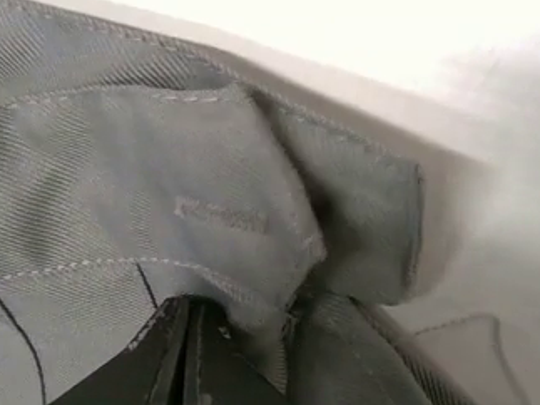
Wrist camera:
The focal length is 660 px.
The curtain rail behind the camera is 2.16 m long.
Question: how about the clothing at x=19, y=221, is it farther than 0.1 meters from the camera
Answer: yes

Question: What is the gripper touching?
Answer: The gripper is touching a piece of grey stitched fabric.

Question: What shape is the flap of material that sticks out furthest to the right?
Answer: Roughly rectangular.

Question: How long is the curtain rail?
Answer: The curtain rail is 2.16 m long.

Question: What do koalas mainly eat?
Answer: Koalas mainly eat eucalyptus leaves.

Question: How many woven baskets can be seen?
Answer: None.

